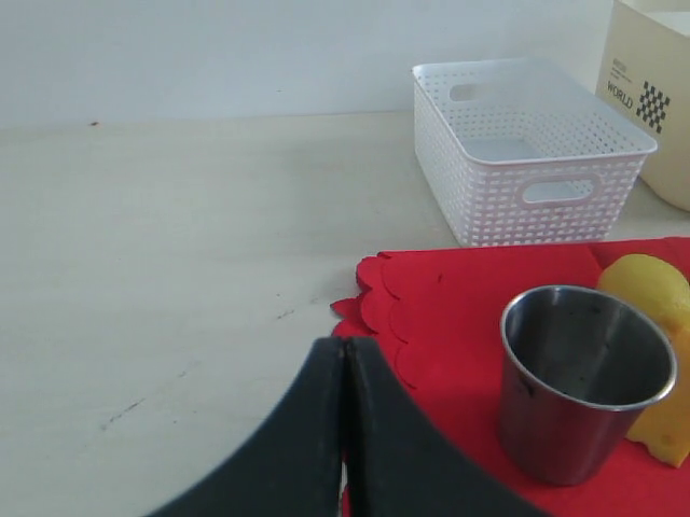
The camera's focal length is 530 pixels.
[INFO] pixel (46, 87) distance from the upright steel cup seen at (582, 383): 24.9 in.
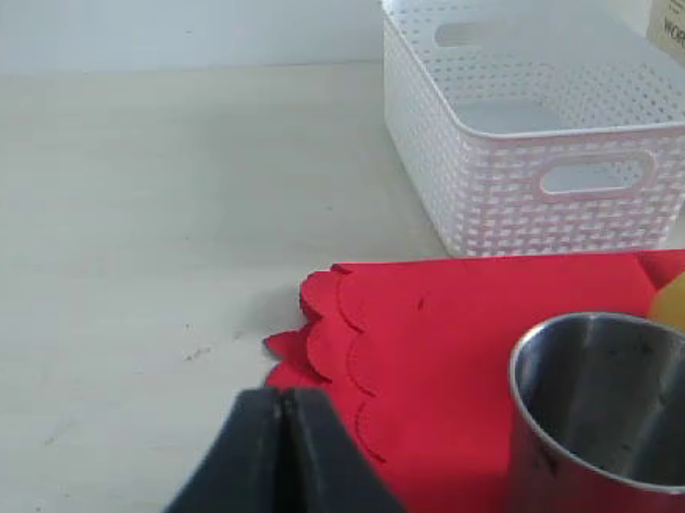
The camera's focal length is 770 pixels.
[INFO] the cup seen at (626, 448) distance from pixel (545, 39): 14.4 in.
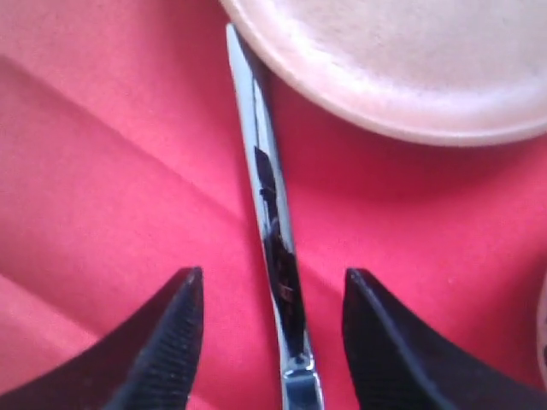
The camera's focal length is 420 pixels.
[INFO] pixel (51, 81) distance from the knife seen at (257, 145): 2.6 in.
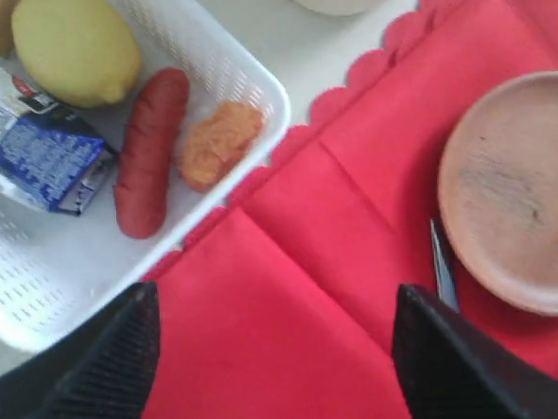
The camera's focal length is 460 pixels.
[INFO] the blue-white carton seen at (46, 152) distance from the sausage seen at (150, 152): 1.9 in.
